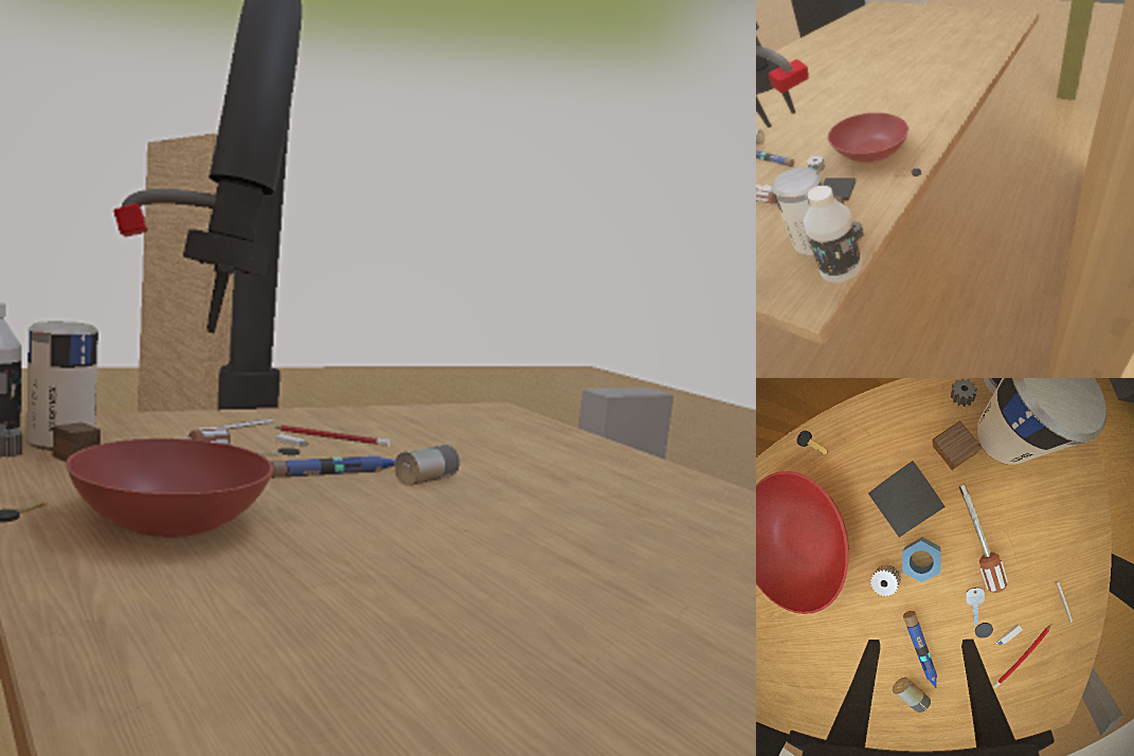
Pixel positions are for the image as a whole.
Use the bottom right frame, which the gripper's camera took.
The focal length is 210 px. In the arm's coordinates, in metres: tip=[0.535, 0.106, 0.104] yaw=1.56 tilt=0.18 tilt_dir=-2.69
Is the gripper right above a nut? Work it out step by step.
Nut: at (919, 570)
Spot straight below the gripper: (930, 562)
Offset right in the picture ≈ -0.012 m
Offset up in the picture ≈ -0.006 m
Picture right, in the arm's axes = (cos(yaw), sin(yaw)) = (cos(1.56), sin(1.56)) = (0.011, 1.000)
Picture up, in the arm's axes = (-sin(yaw), cos(yaw)) = (-1.000, 0.011)
Move = offset right * picture right + offset up * picture up = -0.012 * (0.011, 1.000) + (-0.006) * (-1.000, 0.011) = (0.006, -0.012) m
New position = tip + move = (0.535, 0.106) + (0.006, -0.012) = (0.541, 0.094) m
Distance to move = sqrt(0.006^2 + (-0.012)^2) = 0.013 m
Lined up (within 0.02 m)? 0.013 < 0.02, so yes
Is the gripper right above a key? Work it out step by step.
Key: at (975, 600)
Spot straight below the gripper: (930, 562)
Offset right in the picture ≈ 0.054 m
Offset up in the picture ≈ -0.046 m
Picture right, in the arm's axes = (cos(yaw), sin(yaw)) = (cos(1.56), sin(1.56)) = (0.011, 1.000)
Picture up, in the arm's axes = (-sin(yaw), cos(yaw)) = (-1.000, 0.011)
Move = offset right * picture right + offset up * picture up = 0.054 * (0.011, 1.000) + (-0.046) * (-1.000, 0.011) = (0.047, 0.053) m
New position = tip + move = (0.535, 0.106) + (0.047, 0.053) = (0.582, 0.159) m
Distance to move = sqrt(0.047^2 + 0.053^2) = 0.071 m
Lined up (within 0.02 m)? 0.071 >= 0.02, so no
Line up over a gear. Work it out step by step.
Gear: at (887, 575)
Spot straight below the gripper: (930, 562)
Offset right in the picture ≈ -0.045 m
Offset up in the picture ≈ -0.009 m
Picture right, in the arm's axes = (cos(yaw), sin(yaw)) = (cos(1.56), sin(1.56)) = (0.011, 1.000)
Picture up, in the arm's axes = (-sin(yaw), cos(yaw)) = (-1.000, 0.011)
Move = offset right * picture right + offset up * picture up = -0.045 * (0.011, 1.000) + (-0.009) * (-1.000, 0.011) = (0.009, -0.045) m
New position = tip + move = (0.535, 0.106) + (0.009, -0.045) = (0.544, 0.061) m
Distance to move = sqrt(0.009^2 + (-0.045)^2) = 0.046 m
Lined up before moving (within 0.02 m)? 0.046 >= 0.02, so no
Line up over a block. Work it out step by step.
Block: at (955, 445)
Spot straight below the gripper: (930, 562)
Offset right in the picture ≈ 0.024 m
Offset up in the picture ≈ 0.118 m
Picture right, in the arm's axes = (cos(yaw), sin(yaw)) = (cos(1.56), sin(1.56)) = (0.011, 1.000)
Picture up, in the arm's axes = (-sin(yaw), cos(yaw)) = (-1.000, 0.011)
Move = offset right * picture right + offset up * picture up = 0.024 * (0.011, 1.000) + 0.118 * (-1.000, 0.011) = (-0.118, 0.025) m
New position = tip + move = (0.535, 0.106) + (-0.118, 0.025) = (0.417, 0.131) m
Distance to move = sqrt((-0.118)^2 + 0.025^2) = 0.121 m
Lined up before moving (within 0.02 m)? 0.121 >= 0.02, so no
